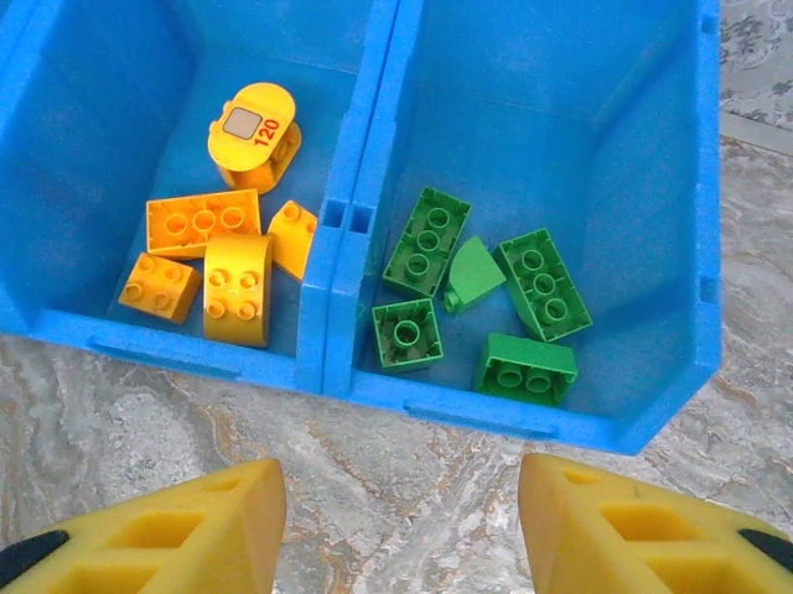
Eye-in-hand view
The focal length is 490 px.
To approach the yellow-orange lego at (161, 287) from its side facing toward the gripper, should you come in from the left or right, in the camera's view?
Right
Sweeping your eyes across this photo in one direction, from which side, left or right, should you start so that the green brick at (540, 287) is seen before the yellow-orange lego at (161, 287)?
Right
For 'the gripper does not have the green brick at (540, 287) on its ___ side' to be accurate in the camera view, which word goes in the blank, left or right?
Left
